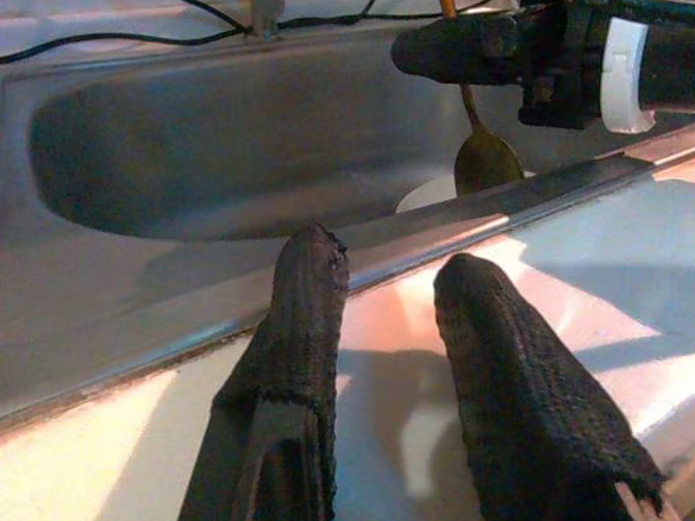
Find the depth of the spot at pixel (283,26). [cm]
Approx. 56.4 centimeters
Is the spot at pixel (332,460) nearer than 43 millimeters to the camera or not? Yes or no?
No
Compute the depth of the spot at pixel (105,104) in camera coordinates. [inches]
Approx. 15.8 inches
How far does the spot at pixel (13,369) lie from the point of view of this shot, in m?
Approx. 0.108 meters
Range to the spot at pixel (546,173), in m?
Approx. 0.197 meters
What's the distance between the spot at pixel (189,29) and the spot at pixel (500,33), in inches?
Approx. 17.3 inches
